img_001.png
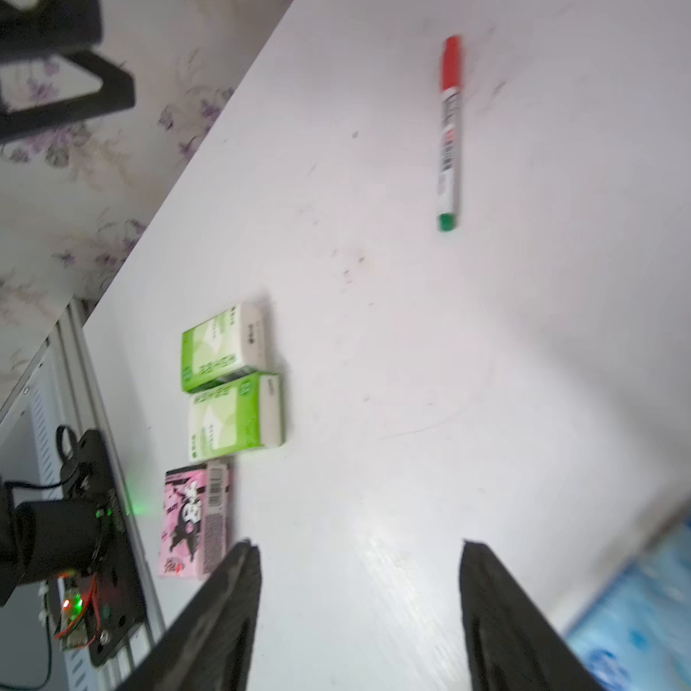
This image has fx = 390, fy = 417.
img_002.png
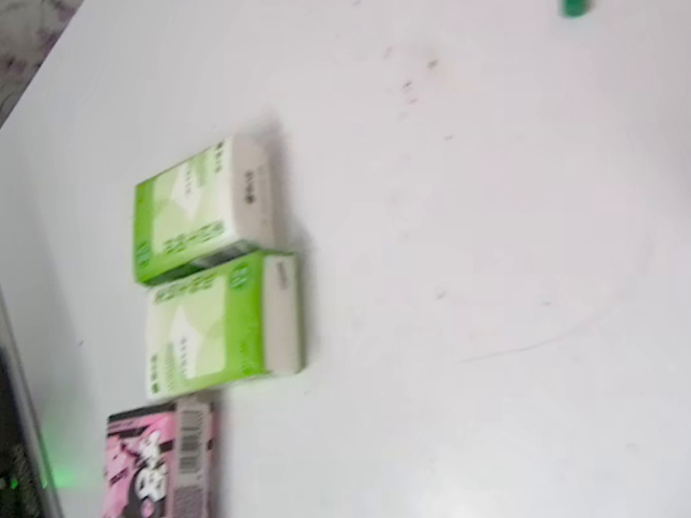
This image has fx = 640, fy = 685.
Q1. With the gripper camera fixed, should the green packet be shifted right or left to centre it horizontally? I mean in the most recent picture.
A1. right

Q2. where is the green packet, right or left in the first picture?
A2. left

